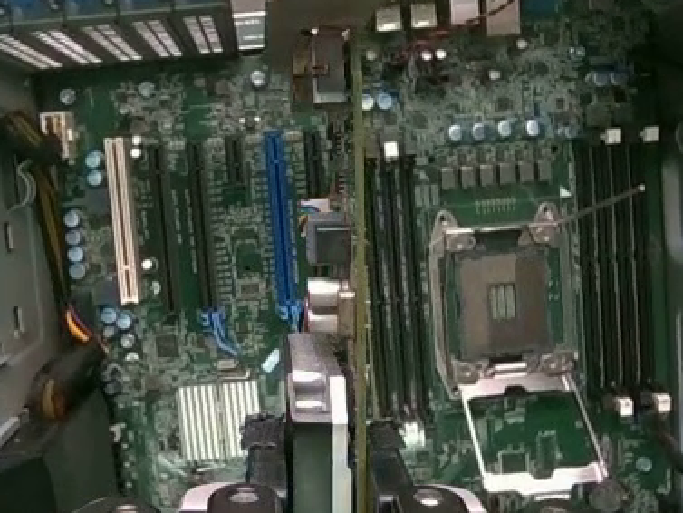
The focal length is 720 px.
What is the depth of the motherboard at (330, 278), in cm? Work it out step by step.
True size ≈ 30.7 cm
Edges: (94, 301), (660, 248)
Size in pixels = √((660 - 94)² + (301 - 248)²) = 568 px
Depth = focal length · true size / size in pixels = 720 · 30.7 / 568 = 38.9 cm
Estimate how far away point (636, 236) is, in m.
0.384
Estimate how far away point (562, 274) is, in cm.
38.6
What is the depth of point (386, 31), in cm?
37.3
